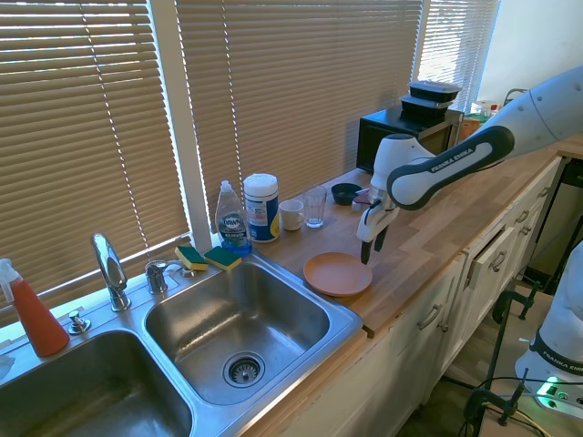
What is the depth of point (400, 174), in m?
0.78
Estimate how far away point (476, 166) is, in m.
0.70
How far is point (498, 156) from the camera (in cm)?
68.3
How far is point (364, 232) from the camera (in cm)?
91.5
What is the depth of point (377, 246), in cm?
107.3
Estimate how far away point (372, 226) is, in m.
0.91
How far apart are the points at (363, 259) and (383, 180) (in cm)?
23.3
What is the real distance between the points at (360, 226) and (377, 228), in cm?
5.8
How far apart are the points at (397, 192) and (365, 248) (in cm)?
23.8
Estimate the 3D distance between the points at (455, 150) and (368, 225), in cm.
27.4
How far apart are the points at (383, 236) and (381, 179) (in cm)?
21.0
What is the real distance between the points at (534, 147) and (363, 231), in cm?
39.3
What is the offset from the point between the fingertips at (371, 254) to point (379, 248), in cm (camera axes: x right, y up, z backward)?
2.9, 1.6, -2.3
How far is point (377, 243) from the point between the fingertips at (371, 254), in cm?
4.3
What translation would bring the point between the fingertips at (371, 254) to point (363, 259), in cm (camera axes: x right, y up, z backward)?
-3.1, -0.9, 3.8
